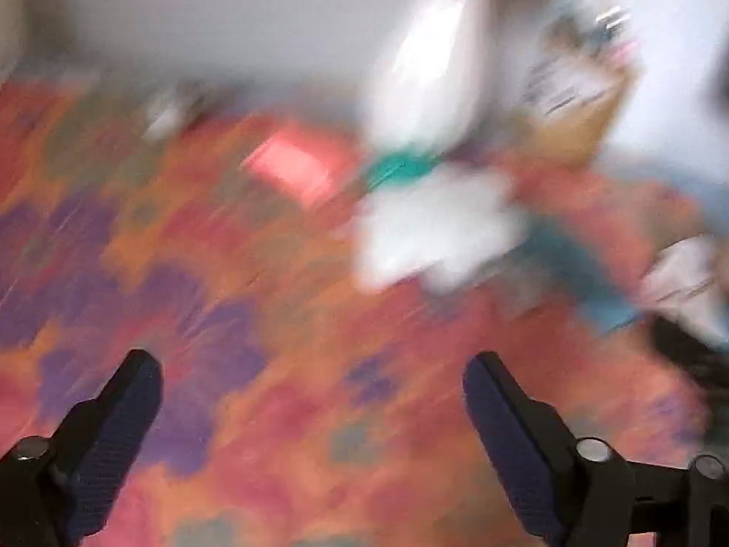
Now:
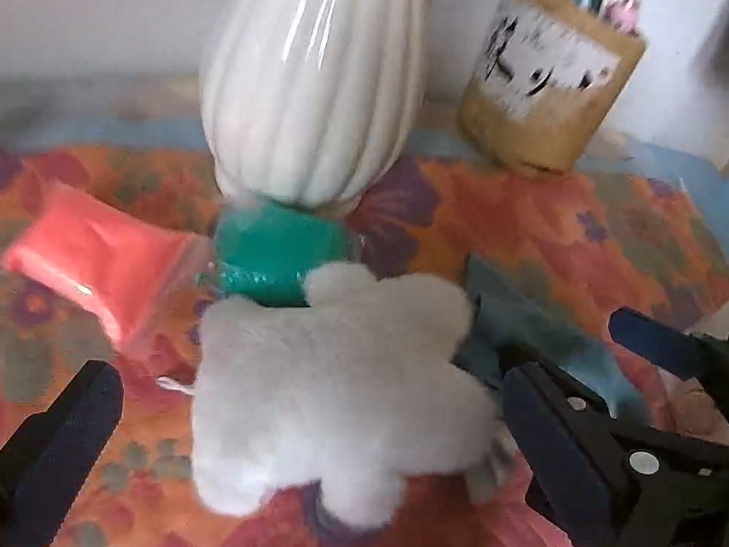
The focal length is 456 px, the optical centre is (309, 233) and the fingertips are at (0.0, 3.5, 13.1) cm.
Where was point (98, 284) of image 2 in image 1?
[296, 180]
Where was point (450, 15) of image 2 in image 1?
[507, 50]
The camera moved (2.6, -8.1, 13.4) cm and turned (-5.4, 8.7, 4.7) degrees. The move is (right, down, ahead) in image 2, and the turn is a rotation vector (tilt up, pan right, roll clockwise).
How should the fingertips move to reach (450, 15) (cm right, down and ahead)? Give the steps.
Same point in image 1: (507, 50)
Lens distortion: too large to triangulate
Depth by eye ≈ 26.8 cm
Right of the camera ≈ 9.4 cm
Down from the camera ≈ -14.5 cm
From the fingertips = (right, down, depth) - fingertips = (9.4, -14.5, 26.8) - (0.0, 3.5, 13.1) = (9.4, -18.0, 13.7) cm
Between the fingers? no
